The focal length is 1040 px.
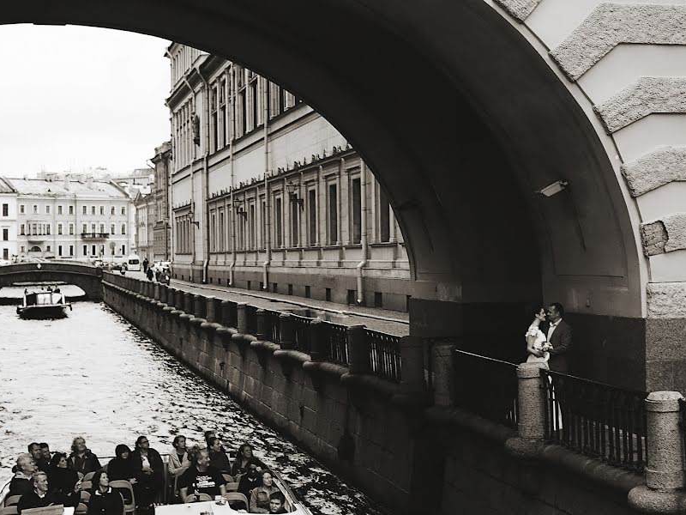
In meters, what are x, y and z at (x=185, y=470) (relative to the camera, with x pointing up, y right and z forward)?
(-3.03, -2.23, 14.75)

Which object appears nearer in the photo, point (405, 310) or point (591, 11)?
point (591, 11)

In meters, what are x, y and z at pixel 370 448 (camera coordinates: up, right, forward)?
(-2.87, 0.42, 15.65)

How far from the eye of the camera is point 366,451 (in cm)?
1583

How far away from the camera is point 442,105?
15.2 metres

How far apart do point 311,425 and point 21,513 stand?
23.2ft

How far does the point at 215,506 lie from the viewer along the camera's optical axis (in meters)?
13.2

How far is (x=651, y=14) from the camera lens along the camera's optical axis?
1128 centimetres

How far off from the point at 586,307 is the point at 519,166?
2.03m

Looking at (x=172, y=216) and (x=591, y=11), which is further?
(x=172, y=216)

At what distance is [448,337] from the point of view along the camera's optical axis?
15.9 meters

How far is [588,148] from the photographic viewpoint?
454 inches

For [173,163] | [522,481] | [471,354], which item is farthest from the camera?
[173,163]

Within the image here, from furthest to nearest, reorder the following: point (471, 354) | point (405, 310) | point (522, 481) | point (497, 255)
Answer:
point (405, 310), point (497, 255), point (471, 354), point (522, 481)

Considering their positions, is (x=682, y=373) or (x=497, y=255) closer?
(x=682, y=373)

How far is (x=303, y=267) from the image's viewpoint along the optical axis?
37154 mm

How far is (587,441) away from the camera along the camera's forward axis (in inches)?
374

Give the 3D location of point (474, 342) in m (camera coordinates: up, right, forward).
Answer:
(-1.24, 1.91, 15.11)

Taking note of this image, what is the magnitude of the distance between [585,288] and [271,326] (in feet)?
37.7

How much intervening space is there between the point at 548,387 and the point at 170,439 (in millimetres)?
13307

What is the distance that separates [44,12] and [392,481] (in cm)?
863

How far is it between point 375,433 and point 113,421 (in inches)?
436

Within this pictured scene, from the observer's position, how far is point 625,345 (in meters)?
11.4
